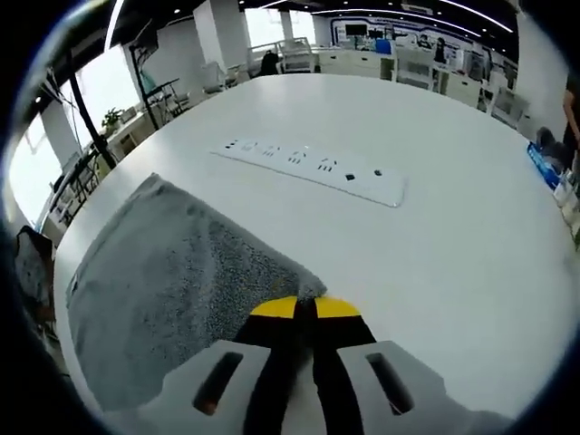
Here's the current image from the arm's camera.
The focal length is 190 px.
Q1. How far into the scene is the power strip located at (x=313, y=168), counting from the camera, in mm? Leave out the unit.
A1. 218

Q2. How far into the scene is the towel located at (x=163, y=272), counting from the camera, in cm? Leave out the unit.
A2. 13.3

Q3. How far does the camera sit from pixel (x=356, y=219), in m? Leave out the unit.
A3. 0.165

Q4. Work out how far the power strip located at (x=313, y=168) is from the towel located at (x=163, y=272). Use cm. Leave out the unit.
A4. 19.2

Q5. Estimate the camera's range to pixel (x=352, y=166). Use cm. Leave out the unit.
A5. 21.2

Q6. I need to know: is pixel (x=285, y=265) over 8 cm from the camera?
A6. Yes.

